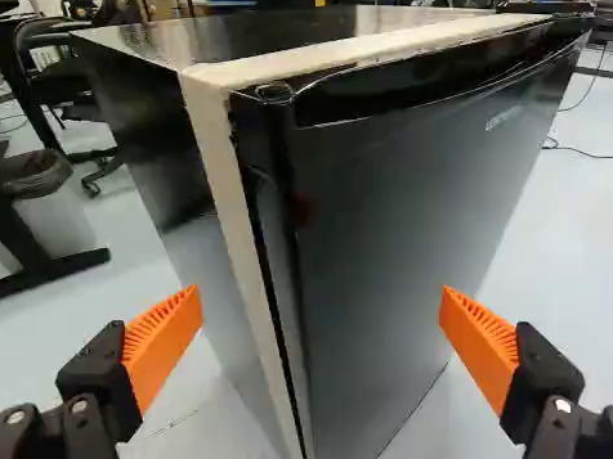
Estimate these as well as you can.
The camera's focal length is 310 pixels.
Question: What depth would a depth sensor at the camera report for the spot at pixel x=513, y=315? Round it. Don't use digits.
Answer: ninety-one centimetres

Question: What depth would a depth sensor at the camera report for the spot at pixel x=25, y=289? Round it. Don't use digits.
Answer: one hundred fifteen centimetres

Question: What depth would a depth sensor at the camera report for the spot at pixel x=383, y=133? Round it. Don't use digits.
Answer: sixteen centimetres

Question: What depth would a depth sensor at the camera report for the spot at pixel x=235, y=100? Round it. Don't use digits.
Answer: thirteen centimetres

Question: What depth would a depth sensor at the camera report for the spot at pixel x=549, y=241? Round it. Don't use digits.
Answer: one hundred sixteen centimetres

Question: What depth would a depth sensor at the camera report for the spot at pixel x=7, y=188? Round it. Don't use digits.
Answer: ninety-nine centimetres

Question: So how far away from us is the spot at pixel x=35, y=85 in this picture? Round it. Don't use digits.
Answer: one hundred thirty-nine centimetres

Question: How far is the spot at pixel x=235, y=100 to the spot at pixel x=513, y=315? Round it. Don't use digits.
Answer: one hundred seven centimetres

